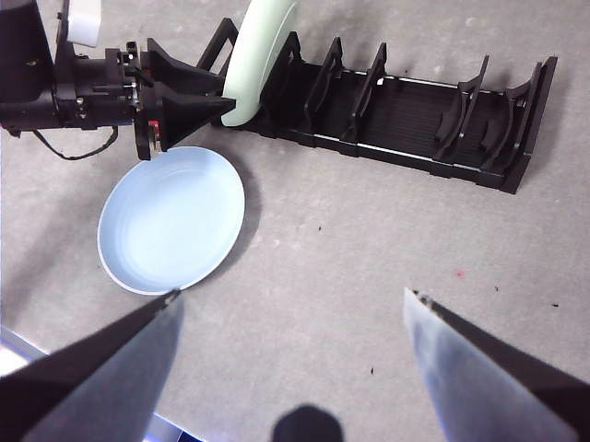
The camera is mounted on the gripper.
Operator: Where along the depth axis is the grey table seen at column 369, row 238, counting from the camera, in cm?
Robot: 47cm.
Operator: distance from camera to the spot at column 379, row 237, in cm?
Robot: 47cm.
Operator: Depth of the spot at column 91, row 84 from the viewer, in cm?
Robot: 37cm.
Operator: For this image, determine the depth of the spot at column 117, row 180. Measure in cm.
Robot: 59cm.
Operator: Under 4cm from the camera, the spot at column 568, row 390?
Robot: No.
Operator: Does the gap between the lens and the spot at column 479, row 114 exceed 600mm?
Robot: No.
